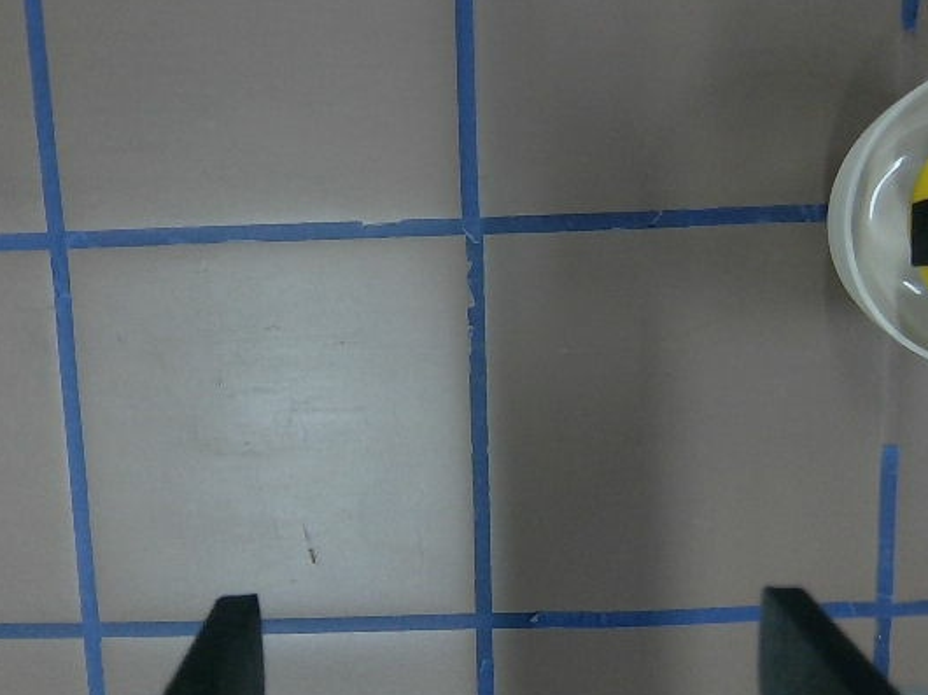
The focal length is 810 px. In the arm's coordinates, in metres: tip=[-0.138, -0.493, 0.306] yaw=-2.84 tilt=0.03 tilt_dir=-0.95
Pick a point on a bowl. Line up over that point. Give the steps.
Bowl: at (871, 195)
Where the gripper would land: (473, 369)
Error right in the image ≈ 0.220 m
Error up in the image ≈ 0.096 m
Image right, in the arm's axes = (cos(yaw), sin(yaw)) = (cos(-2.84), sin(-2.84)) = (-0.955, -0.297)
Image up, in the arm's axes = (-sin(yaw), cos(yaw)) = (0.297, -0.955)
Move = error right · image right + error up · image up = 0.220 · (-0.955, -0.297) + 0.096 · (0.297, -0.955) = (-0.182, -0.157) m
Goal = tip + move = (-0.138, -0.493) + (-0.182, -0.157) = (-0.320, -0.650) m
Distance to move = √((-0.182)² + (-0.157)²) = 0.240 m
Lined up to begin with (within 0.02 m)? 0.240 ≥ 0.02, so no
